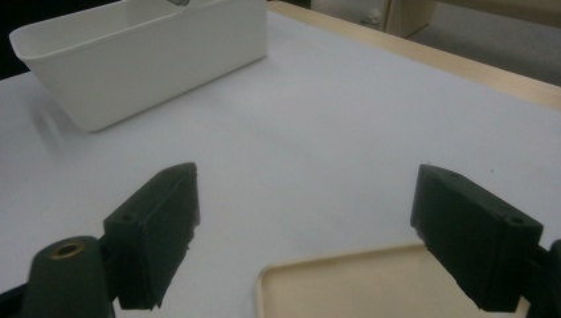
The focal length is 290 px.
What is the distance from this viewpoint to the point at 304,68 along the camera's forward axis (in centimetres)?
39.4

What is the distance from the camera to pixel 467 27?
1.93 metres

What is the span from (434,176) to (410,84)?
0.31 meters

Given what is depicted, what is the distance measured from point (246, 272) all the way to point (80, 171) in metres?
0.20

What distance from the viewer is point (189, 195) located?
89 mm

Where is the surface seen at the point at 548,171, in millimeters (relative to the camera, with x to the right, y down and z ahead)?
(235, 10, 249)

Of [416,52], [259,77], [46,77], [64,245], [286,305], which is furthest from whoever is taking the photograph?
[416,52]

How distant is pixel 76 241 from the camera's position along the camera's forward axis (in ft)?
0.21

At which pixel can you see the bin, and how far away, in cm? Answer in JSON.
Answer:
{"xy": [144, 60], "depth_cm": 30.8}

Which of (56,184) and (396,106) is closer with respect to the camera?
(56,184)

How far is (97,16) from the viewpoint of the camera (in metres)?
0.36

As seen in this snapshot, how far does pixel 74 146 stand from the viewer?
0.31 metres

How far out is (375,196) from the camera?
0.24 meters

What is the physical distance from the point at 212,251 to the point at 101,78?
0.703 feet

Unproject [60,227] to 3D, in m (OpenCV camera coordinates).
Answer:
(-0.186, 0.057, 0.242)

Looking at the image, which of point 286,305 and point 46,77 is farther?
point 46,77

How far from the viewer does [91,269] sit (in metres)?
0.05

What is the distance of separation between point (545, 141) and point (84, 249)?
368 mm

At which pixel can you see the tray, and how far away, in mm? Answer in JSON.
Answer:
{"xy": [344, 292], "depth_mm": 192}
